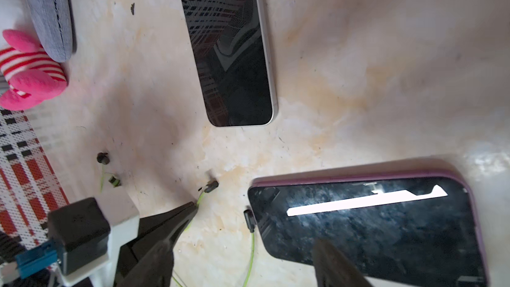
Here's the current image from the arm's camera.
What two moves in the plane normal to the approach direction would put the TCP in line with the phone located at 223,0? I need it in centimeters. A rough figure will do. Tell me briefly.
Jog 2 centimeters left and 11 centimeters up.

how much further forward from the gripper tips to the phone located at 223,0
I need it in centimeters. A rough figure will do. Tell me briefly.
About 12 centimeters, forward only.

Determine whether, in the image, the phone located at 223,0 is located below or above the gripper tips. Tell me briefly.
In the image, the phone located at 223,0 is above the gripper tips.

